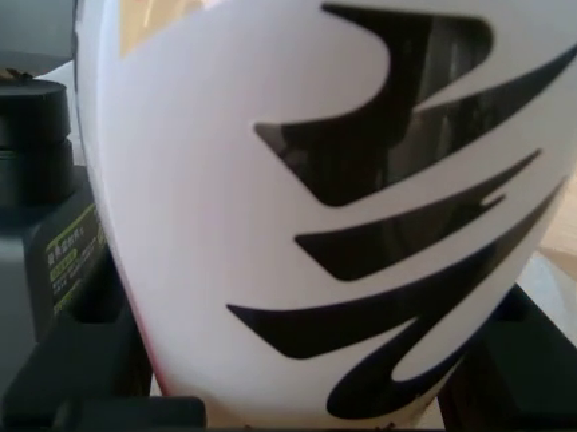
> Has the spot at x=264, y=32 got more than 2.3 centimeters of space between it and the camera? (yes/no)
yes
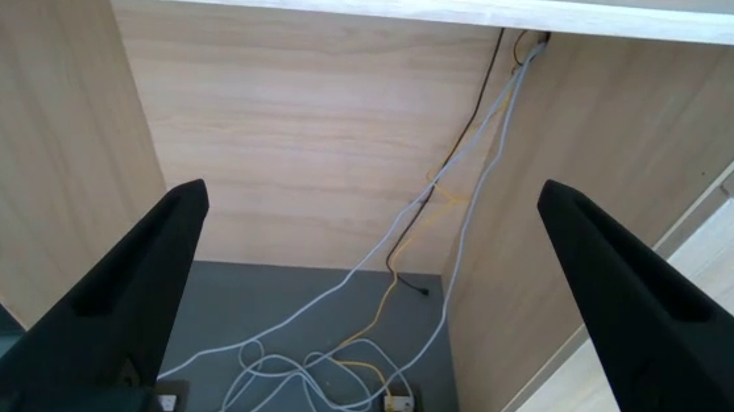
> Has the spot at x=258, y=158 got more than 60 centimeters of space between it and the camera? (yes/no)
yes
